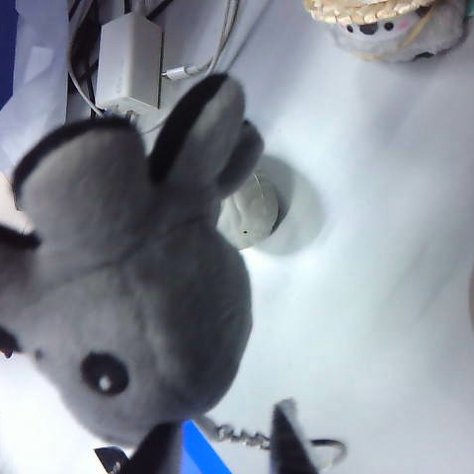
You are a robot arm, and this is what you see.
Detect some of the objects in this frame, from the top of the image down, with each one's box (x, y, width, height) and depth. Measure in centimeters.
- plush toy with straw hat: [303, 0, 162, 62]; 20.8 cm
- white cable: [141, 0, 99, 135]; 32.2 cm
- white power adapter: [96, 12, 67, 103]; 34.3 cm

